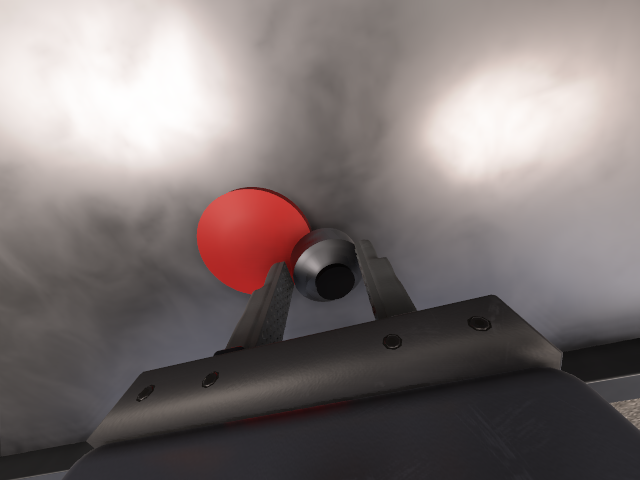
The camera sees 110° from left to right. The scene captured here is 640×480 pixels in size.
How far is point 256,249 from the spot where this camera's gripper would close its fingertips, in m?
0.049

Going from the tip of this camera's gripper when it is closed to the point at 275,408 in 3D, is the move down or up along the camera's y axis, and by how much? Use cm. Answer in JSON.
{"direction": "down", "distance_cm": 2.1}

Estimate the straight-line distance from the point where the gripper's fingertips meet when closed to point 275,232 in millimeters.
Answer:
40

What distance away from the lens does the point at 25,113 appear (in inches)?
5.69

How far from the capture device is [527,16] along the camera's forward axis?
123mm

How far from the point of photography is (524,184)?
15.8 centimetres

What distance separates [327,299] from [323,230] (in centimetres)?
4.7

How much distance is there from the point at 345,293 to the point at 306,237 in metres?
0.047

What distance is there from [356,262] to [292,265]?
0.044 m

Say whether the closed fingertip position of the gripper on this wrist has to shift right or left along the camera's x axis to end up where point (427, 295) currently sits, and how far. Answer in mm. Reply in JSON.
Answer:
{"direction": "right", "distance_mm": 90}

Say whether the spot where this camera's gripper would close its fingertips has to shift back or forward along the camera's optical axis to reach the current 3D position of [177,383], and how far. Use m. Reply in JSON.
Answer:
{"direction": "back", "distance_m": 0.090}

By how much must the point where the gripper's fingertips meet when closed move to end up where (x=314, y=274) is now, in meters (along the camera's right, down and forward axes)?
(-0.006, 0.006, -0.008)

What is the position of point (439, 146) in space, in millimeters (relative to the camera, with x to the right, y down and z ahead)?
(79, -62, 149)

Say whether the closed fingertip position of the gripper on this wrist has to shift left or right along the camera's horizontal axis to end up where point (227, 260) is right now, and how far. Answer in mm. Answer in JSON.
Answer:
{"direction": "left", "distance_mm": 70}

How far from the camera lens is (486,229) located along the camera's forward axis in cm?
17.1

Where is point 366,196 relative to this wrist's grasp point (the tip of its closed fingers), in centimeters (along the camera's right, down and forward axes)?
(3.1, -4.8, 0.7)

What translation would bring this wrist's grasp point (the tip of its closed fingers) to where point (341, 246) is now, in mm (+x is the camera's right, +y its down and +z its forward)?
(12, -12, -7)

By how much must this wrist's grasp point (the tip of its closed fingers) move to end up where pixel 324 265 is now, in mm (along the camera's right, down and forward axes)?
(1, 0, -10)

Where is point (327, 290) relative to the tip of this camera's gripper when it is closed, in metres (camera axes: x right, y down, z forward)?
(0.003, 0.016, -0.008)

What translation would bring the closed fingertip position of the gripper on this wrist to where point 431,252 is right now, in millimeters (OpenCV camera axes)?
(86, -7, 23)
